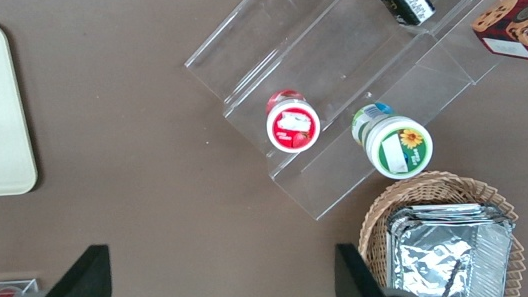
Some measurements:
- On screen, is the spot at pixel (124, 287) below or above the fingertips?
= below
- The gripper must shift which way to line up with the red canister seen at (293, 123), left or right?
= right
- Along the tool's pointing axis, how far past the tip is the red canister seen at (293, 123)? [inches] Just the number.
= 9.6
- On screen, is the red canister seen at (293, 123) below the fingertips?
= no
